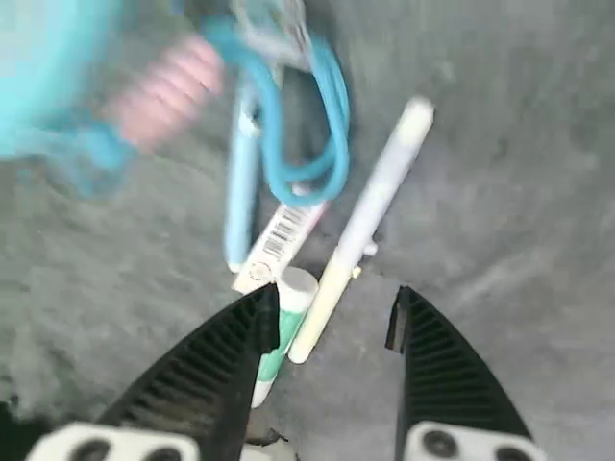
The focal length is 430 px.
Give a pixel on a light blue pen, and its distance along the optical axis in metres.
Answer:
(240, 192), 0.183 metres

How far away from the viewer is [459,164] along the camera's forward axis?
0.587 ft

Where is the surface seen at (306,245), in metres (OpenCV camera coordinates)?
(-0.005, 0.007, 0.198)

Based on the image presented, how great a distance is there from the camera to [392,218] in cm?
19.0

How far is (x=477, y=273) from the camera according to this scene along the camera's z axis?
201 millimetres

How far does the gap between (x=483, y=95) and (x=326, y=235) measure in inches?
3.37

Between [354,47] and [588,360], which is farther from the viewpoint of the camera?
[588,360]

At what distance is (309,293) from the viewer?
0.196m

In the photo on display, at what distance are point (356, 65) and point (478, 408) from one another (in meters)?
0.127

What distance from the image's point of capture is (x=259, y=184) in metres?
0.186

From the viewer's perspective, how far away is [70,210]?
19.4 centimetres

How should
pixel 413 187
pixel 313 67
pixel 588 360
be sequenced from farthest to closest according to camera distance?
pixel 588 360
pixel 413 187
pixel 313 67

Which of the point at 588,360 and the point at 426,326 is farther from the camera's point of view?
the point at 588,360

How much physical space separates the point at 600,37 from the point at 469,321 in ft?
0.428

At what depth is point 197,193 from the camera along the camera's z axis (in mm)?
188

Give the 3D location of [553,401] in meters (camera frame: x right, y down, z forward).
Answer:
(0.128, 0.093, 0.235)

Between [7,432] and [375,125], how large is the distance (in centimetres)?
26.4

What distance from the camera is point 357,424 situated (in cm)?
24.9

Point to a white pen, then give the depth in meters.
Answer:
[370,216], 0.184 meters
